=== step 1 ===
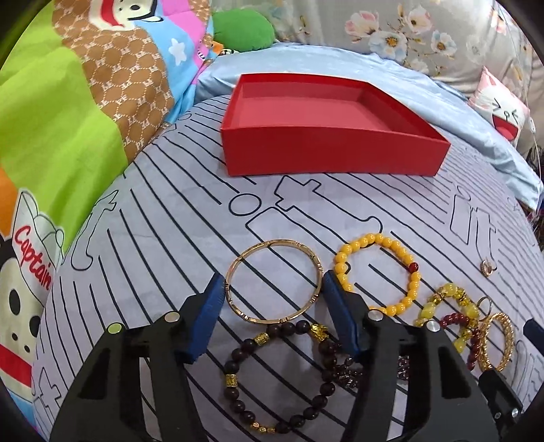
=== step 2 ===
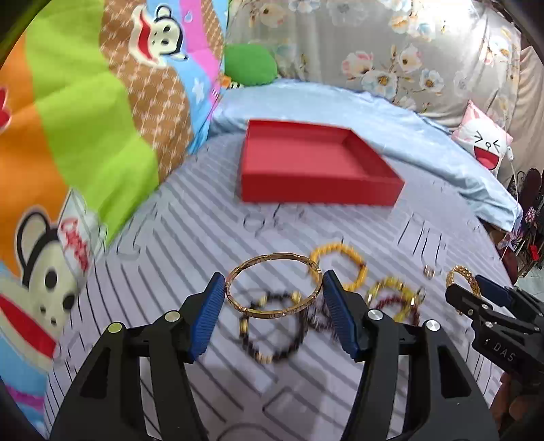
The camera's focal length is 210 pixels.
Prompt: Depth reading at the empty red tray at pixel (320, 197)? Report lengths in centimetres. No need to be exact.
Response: ~28cm.

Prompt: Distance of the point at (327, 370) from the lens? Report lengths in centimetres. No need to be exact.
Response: ~14cm.

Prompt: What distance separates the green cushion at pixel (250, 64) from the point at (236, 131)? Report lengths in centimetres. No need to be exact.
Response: ~64cm.

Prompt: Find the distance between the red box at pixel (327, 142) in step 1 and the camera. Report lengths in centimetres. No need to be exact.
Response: ~16cm.

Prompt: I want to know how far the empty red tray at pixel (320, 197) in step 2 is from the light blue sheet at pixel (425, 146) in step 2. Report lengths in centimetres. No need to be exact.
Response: ~55cm.

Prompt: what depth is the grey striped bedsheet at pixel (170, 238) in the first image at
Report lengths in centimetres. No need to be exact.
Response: ~14cm.

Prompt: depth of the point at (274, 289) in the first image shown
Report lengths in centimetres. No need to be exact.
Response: ~12cm.

